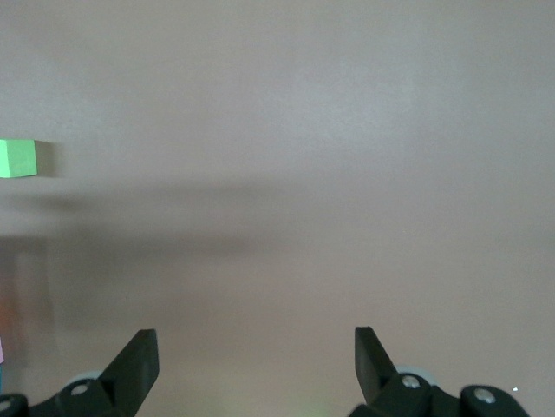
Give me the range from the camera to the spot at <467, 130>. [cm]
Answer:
Roughly 55.6 cm.
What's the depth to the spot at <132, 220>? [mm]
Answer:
Roughly 600 mm from the viewpoint.
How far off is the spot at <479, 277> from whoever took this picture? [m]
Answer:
I'd estimate 0.603 m.
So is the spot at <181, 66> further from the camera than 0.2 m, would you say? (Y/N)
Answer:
Y
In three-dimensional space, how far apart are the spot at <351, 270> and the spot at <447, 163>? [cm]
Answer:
roughly 24.6 cm
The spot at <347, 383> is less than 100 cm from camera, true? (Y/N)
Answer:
Y
